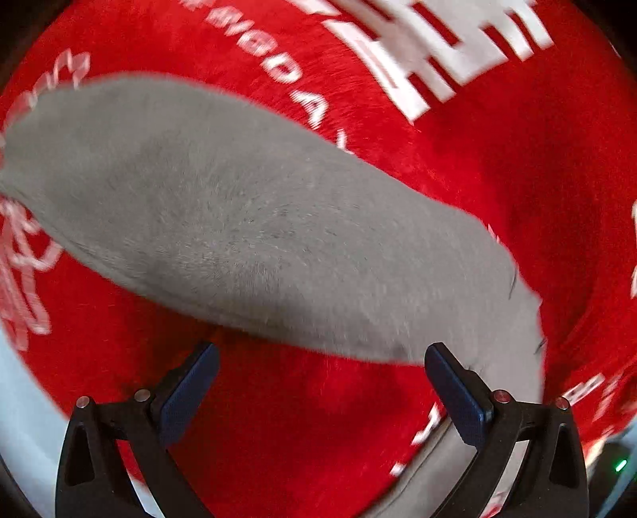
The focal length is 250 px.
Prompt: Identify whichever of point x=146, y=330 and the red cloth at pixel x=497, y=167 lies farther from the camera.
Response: the red cloth at pixel x=497, y=167

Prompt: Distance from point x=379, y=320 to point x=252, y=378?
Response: 7.4 cm

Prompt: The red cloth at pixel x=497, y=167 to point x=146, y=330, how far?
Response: 35.5 cm

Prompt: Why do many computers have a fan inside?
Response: The fan moves air to carry heat away from parts such as the processor.

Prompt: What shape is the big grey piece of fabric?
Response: Long and rounded at one end

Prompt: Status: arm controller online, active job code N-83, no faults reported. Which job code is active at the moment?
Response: N-83

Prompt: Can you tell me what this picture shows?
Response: A black two-fingered gripper with dark blue pads is positioned over a grey piece of fabric lying on a red cloth with white printing.

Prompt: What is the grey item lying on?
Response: It is lying on a red fabric with white lettering and designs.

